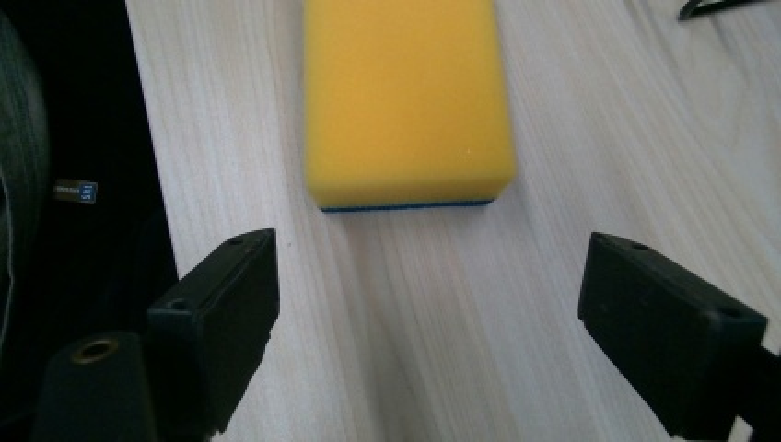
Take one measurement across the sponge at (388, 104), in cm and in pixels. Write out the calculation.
Real span ~ 6.9 cm
Opposite edges: (304, 104), (507, 104)
Span in the image = 507 - 304 = 203 px
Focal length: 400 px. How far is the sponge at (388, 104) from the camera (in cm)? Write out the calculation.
Depth = focal length * real span / span in the image = 400 * 6.9 / 203 = 13.6 cm
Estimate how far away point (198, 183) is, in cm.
16.3
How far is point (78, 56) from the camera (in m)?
0.28
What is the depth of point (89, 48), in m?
0.28
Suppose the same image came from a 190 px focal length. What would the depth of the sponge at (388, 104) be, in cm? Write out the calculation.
Depth = focal length * real span / span in the image = 190 * 6.9 / 203 = 6.5 cm
